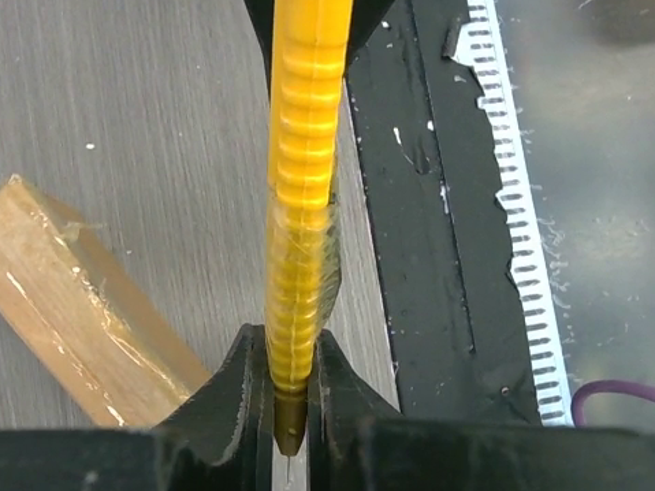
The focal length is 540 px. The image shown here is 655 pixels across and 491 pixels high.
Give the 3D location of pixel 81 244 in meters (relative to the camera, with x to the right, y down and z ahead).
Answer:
(-0.132, -0.001, 0.281)

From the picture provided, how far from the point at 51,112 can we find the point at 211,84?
0.115 meters

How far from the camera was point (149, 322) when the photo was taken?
318mm

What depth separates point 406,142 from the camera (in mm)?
412

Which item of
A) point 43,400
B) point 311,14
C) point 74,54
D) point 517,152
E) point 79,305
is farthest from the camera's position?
point 517,152

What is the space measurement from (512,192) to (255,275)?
0.204 m

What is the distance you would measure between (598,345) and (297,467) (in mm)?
242

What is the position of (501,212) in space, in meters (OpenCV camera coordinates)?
(0.130, -0.024, 0.411)

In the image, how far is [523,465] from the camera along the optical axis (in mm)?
36

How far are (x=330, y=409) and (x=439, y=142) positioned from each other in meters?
0.351

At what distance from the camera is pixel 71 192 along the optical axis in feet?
1.211

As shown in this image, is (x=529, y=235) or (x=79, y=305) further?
(x=529, y=235)

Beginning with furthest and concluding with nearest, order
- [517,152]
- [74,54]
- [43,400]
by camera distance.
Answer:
1. [517,152]
2. [74,54]
3. [43,400]

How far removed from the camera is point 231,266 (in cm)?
37.8

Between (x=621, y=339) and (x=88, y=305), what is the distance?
14.80 inches

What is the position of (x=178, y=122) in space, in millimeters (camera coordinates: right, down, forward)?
(-108, -89, 388)

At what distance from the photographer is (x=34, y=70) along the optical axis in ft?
1.239

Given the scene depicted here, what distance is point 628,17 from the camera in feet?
1.497

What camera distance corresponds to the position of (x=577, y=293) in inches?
16.22

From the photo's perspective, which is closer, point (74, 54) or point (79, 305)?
point (79, 305)

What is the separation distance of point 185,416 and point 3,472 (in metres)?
0.054

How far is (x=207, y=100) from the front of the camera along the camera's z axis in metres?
0.394
